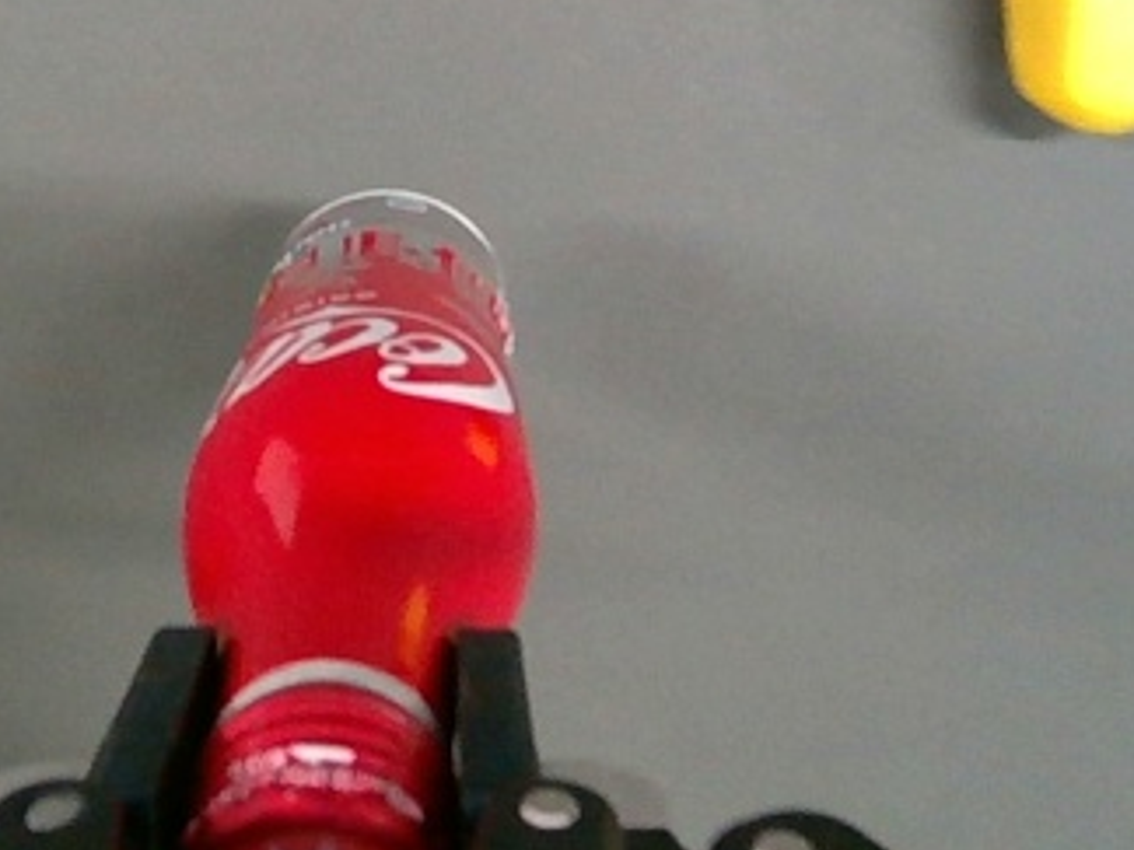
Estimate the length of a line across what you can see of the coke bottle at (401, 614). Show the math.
Real span: about 4.0 cm
Opposite edges: (195, 611), (517, 616)
Span in pixels = sqrt((517 - 195)^2 + (616 - 611)^2) = 322 px
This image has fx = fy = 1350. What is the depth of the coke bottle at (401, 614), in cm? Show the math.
Depth = focal length * real span / span in pixels = 1350 * 4.0 / 322 = 16.8 cm
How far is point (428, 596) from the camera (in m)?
0.153
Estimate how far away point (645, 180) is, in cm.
38.0
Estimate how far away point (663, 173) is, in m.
0.379
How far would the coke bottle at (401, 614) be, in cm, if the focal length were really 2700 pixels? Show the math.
Depth = focal length * real span / span in pixels = 2700 * 4.0 / 322 = 33.5 cm
